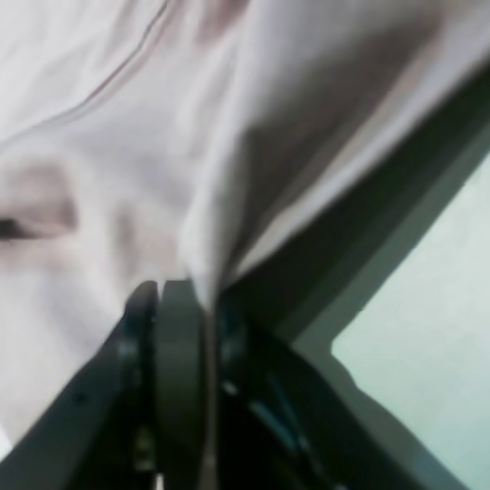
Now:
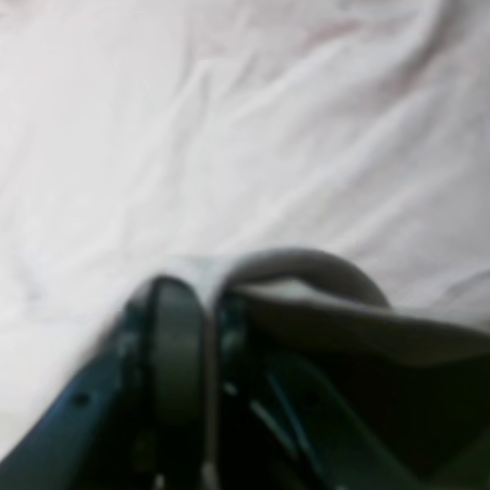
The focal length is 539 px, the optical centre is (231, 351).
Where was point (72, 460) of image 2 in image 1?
on the gripper
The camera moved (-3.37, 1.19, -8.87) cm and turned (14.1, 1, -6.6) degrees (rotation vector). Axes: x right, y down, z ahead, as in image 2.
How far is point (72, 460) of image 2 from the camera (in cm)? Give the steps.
Same point in image 1: it moves with the camera, so can't triangulate
Depth by eye ≈ 7.0 cm
